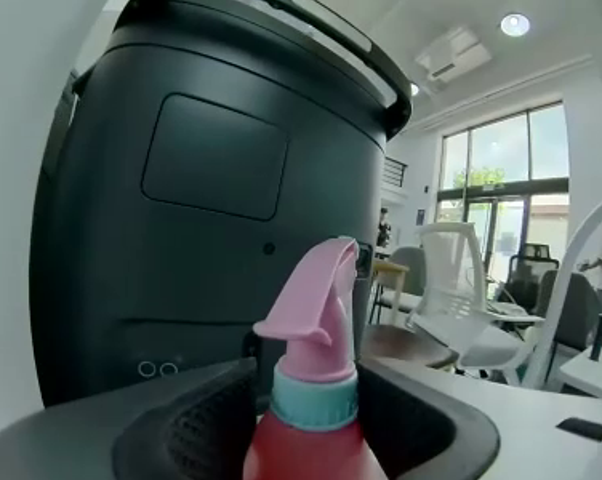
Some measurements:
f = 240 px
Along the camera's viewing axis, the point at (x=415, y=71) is 4.71 meters out.
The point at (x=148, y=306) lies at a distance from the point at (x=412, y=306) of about 1.30 meters.
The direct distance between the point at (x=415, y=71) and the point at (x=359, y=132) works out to 6.30 meters.
